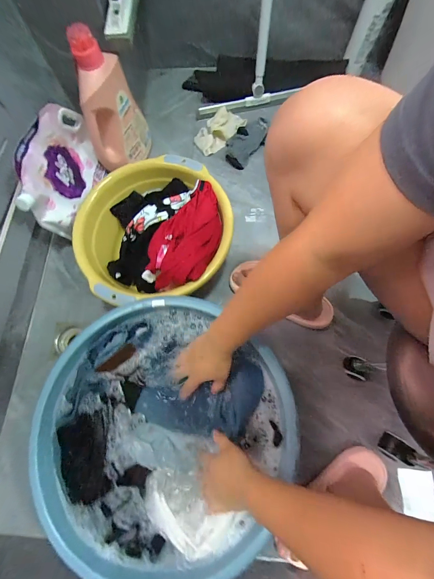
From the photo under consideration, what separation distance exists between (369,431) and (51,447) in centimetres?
64.6

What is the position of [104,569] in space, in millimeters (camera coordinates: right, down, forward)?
(-173, 430, 403)

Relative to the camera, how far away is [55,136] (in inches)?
26.07

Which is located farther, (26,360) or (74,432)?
(26,360)

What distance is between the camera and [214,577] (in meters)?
0.387

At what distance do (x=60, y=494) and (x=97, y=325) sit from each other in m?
0.296

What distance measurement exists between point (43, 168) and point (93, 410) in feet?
1.859

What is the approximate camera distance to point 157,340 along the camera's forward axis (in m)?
0.528

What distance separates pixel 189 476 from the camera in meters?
0.464

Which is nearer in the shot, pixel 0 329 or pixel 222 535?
pixel 222 535

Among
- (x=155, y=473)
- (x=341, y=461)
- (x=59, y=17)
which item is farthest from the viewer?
(x=59, y=17)

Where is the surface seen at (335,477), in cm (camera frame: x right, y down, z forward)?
(24.2, 38.4, 53.5)

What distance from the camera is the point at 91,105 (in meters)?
0.658

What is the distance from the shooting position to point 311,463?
0.563 m

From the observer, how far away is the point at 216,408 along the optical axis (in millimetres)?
484

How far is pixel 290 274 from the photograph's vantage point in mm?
284

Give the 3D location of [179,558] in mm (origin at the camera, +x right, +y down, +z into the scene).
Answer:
(-60, 428, 418)

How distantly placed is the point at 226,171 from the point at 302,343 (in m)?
0.560

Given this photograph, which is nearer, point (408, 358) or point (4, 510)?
point (408, 358)

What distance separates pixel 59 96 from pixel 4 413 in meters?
0.947

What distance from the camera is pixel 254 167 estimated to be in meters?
0.814

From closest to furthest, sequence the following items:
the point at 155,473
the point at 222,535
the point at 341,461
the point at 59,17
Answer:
the point at 222,535
the point at 155,473
the point at 341,461
the point at 59,17

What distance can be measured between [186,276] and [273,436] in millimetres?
346
